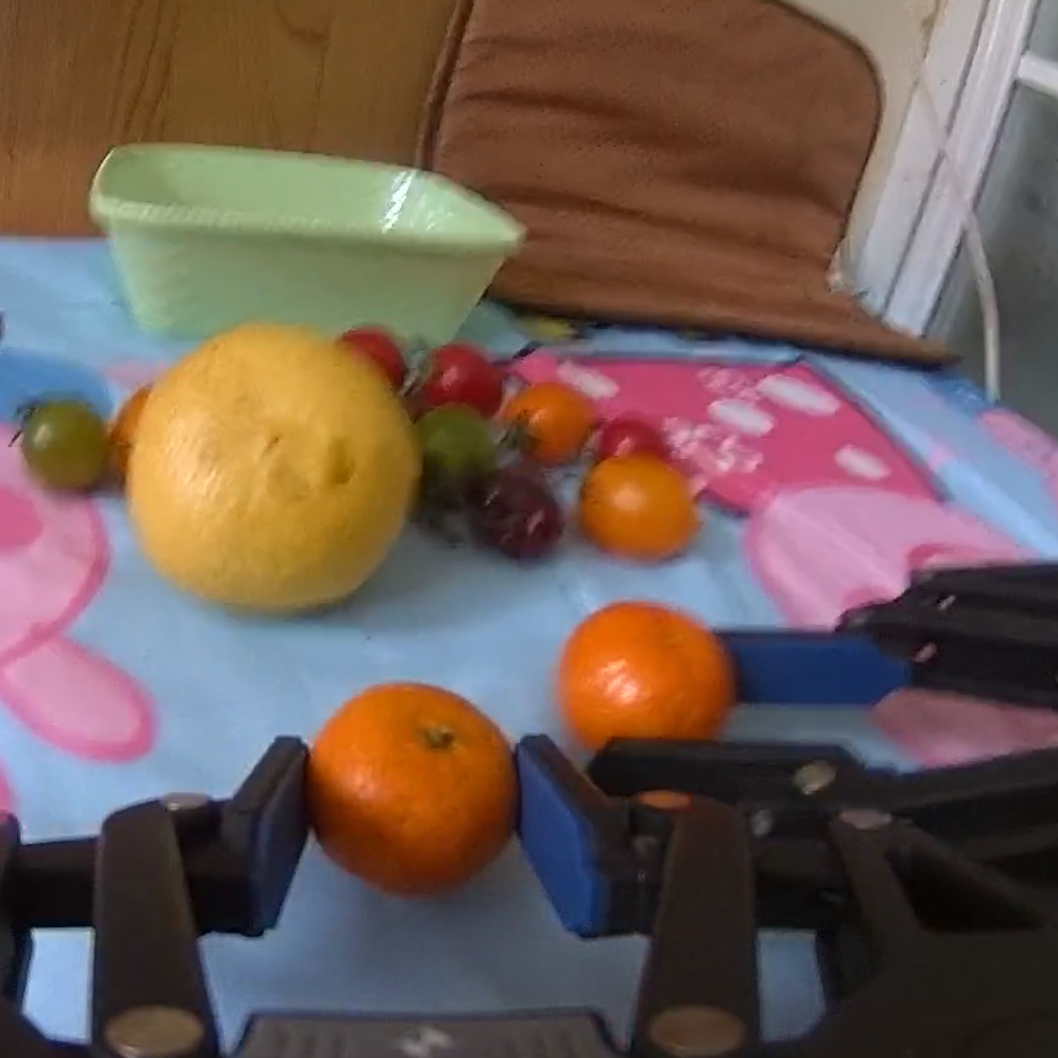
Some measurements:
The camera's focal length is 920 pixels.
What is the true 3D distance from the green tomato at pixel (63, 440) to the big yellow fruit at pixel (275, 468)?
Approx. 7.9 cm.
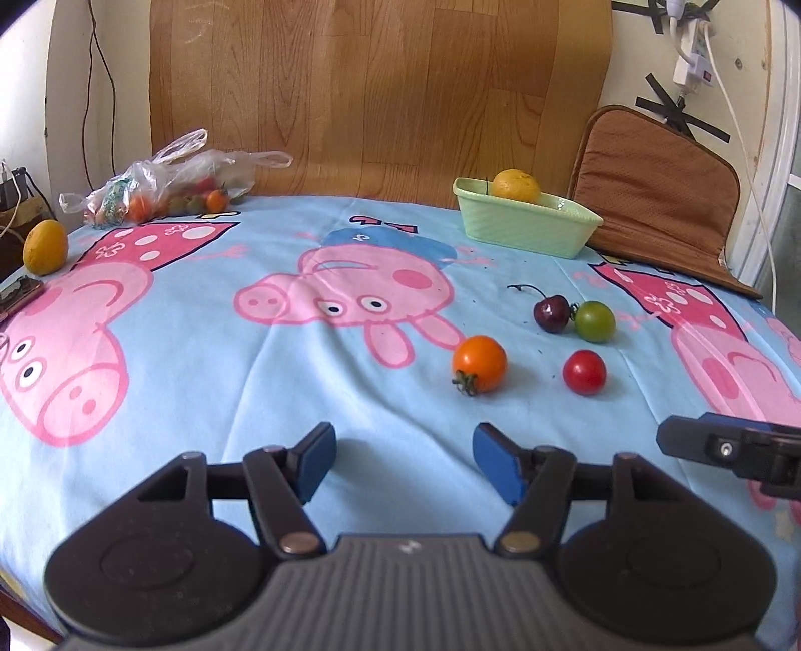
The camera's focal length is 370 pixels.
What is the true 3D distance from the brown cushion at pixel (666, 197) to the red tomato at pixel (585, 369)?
Approx. 54.0 cm.
